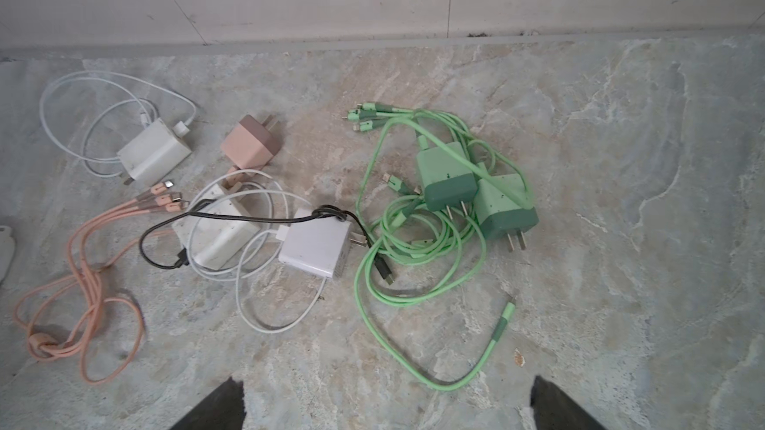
Input: A horizontal line sweeps down the photo from the top edge. Which of the white boxy plastic charger brick seen at column 315, row 246 or the plug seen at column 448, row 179 does it touch first? Return JSON.
Output: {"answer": "the plug"}
Input: Packing a shelf left to right in the order shown in the photo, does the plug go in after or before the white boxy plastic charger brick seen at column 315, row 246? Return JSON.
Output: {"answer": "after"}
Input: Suppose the camera faces due south. Is the white boxy plastic charger brick seen at column 315, row 246 on the east or west side of the plug? Return JSON.
Output: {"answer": "east"}
Input: Trimming the image upward from its lower edge, which of the plug or the white boxy plastic charger brick seen at column 315, row 246 is the last to be trimmed off? Return JSON.
Output: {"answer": "the plug"}
